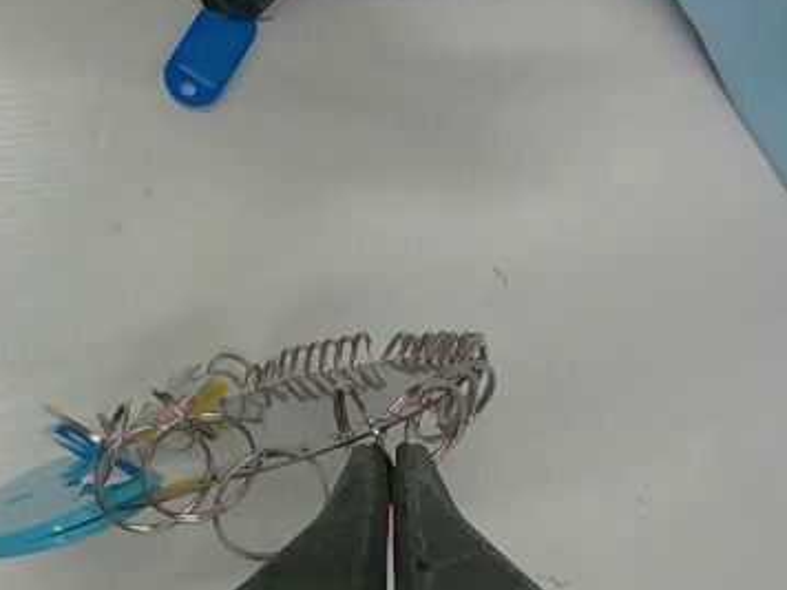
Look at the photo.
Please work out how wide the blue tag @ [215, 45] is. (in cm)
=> 2.1
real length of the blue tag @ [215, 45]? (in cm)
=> 3.8
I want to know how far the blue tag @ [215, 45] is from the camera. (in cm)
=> 31.9
